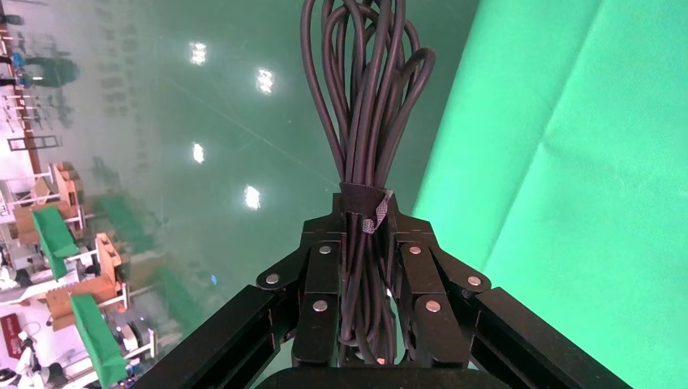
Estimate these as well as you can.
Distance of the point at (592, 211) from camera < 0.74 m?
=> Yes
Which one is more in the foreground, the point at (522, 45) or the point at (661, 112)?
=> The point at (661, 112) is closer.
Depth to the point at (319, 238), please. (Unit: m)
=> About 0.130 m.
